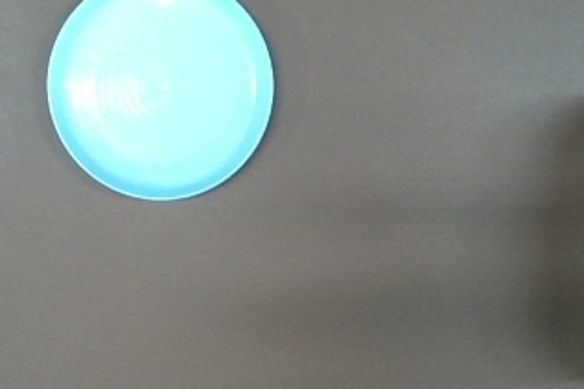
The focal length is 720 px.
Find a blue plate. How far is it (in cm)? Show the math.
Pixel: (161, 70)
Edges: (48, 85), (273, 85)
Size in pixels = 273 - 48 = 225 px
Actual size ≈ 18.6 cm
Depth = focal length · actual size / size in pixels = 720 · 18.6 / 225 = 59.5 cm
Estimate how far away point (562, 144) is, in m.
0.622
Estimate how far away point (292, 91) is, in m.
0.608
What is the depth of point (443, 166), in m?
0.620
